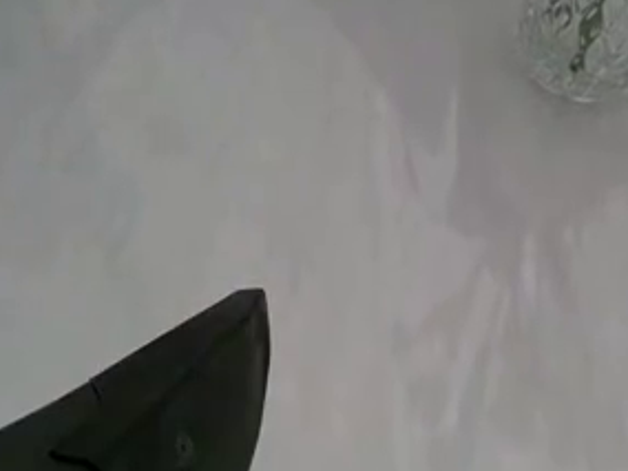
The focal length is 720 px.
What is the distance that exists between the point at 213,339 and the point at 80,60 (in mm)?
283

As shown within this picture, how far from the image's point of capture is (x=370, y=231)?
0.279 metres

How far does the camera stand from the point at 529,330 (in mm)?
253

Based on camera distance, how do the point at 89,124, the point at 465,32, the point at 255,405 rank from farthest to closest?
the point at 465,32 → the point at 89,124 → the point at 255,405

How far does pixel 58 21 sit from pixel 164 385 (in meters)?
0.321

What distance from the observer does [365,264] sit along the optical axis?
0.270 metres

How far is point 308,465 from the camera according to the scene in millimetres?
227

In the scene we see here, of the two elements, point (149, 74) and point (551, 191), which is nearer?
point (551, 191)

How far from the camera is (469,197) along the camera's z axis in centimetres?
28.8

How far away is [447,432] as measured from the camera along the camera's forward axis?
23.2cm

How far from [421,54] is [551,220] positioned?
0.111 metres

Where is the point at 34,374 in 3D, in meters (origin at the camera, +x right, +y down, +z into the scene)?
(-0.090, 0.045, 0.247)

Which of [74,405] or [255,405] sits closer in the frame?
[74,405]

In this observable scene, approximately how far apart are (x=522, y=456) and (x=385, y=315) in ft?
0.219

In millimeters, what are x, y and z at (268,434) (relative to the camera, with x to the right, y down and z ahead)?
(-14, 63, 233)

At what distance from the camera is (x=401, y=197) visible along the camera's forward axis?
289 millimetres

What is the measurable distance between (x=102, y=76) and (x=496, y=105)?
0.588 ft

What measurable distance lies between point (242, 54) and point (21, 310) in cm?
15.3

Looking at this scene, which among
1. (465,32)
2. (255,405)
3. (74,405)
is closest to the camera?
(74,405)

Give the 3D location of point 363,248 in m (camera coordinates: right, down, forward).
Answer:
(0.020, 0.005, 0.275)

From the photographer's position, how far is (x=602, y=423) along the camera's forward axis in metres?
0.232

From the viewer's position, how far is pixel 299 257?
0.896ft

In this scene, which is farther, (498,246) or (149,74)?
(149,74)
